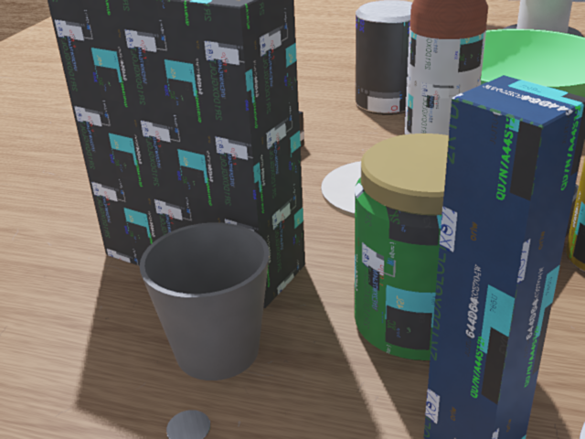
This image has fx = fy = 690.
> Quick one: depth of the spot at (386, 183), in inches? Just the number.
15.1
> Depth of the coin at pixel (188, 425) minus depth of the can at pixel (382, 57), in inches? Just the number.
-13.1
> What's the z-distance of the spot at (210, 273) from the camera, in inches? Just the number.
18.1
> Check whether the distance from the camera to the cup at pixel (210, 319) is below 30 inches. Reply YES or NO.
YES
